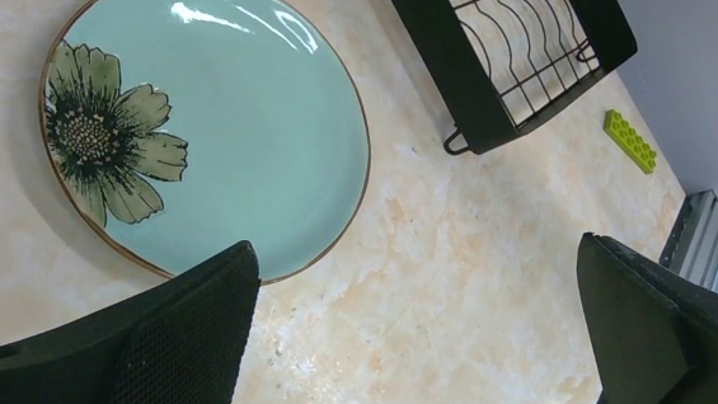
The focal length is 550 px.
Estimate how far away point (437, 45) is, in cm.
43.4
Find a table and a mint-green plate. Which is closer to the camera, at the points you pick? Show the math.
Table: at (423, 383), depth ≈ 40.2 cm
Mint-green plate: at (245, 128), depth ≈ 35.6 cm
Comparison: 35.6 < 40.2
Answer: mint-green plate
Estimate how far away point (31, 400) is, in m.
0.061
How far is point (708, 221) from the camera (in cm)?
77.7
